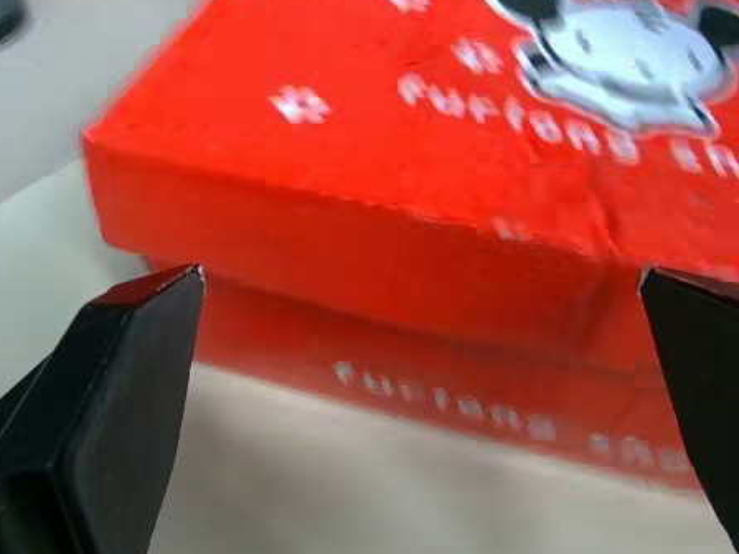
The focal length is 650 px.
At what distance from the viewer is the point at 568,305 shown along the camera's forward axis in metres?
0.123

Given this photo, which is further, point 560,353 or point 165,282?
point 560,353

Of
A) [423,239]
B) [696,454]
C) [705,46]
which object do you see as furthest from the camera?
[705,46]

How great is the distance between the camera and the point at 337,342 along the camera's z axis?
15.7cm

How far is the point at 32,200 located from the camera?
0.743ft

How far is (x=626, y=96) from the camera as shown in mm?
148

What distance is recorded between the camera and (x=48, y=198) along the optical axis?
0.227m

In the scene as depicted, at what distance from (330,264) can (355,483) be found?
0.064 m

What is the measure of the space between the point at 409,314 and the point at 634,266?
0.149ft

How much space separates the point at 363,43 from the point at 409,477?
0.110m

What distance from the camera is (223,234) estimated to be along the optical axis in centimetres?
13.6

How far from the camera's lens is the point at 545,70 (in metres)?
0.153

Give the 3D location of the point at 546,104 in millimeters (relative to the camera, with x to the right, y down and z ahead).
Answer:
(40, -39, 144)

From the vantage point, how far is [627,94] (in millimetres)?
148

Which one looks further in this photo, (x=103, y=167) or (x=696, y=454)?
(x=103, y=167)

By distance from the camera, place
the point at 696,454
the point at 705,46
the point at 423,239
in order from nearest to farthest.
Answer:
1. the point at 696,454
2. the point at 423,239
3. the point at 705,46

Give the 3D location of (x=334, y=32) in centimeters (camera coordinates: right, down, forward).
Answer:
(-0.9, -6.1, 16.0)

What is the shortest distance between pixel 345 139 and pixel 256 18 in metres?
0.053

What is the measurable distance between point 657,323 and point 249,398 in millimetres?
115

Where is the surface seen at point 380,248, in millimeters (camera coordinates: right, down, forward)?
(2, -6, 126)

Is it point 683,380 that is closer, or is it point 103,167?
point 683,380

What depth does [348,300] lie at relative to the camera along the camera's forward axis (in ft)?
0.455

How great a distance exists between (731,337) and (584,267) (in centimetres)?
3.8
